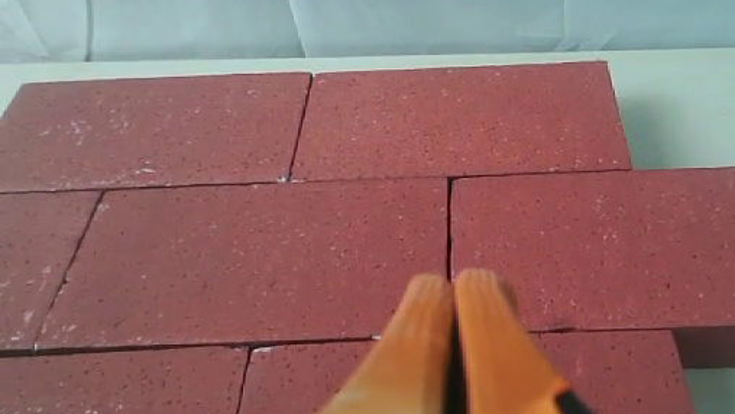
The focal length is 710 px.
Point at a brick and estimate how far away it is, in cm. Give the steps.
Pixel: (261, 252)
Opposite edges: (66, 272), (445, 256)
Size in pixels = sqrt((445 - 66)^2 + (272 - 256)^2) = 379 px
True size ≈ 23.7 cm
Depth = focal length * true size / size in pixels = 710 * 23.7 / 379 = 44.4 cm
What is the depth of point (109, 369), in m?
0.40
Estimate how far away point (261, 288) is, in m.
0.43
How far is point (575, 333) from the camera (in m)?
0.40
